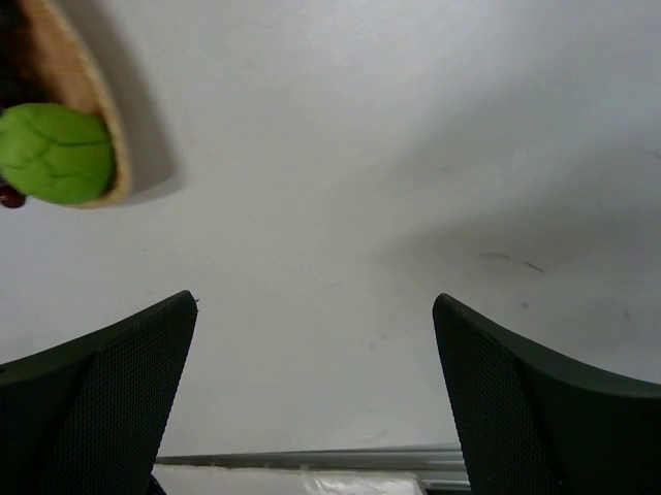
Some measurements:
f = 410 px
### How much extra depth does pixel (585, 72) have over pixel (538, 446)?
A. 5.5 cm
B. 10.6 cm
B

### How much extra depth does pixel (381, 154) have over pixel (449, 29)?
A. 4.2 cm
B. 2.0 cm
A

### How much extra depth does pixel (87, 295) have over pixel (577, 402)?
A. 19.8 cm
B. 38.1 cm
B

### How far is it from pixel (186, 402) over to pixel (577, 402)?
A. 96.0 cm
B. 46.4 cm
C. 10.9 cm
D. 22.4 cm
B

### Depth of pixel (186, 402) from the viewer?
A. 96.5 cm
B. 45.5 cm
B

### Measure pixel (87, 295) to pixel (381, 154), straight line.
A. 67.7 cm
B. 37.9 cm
B

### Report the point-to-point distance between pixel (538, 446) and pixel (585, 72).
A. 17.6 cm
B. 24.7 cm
A

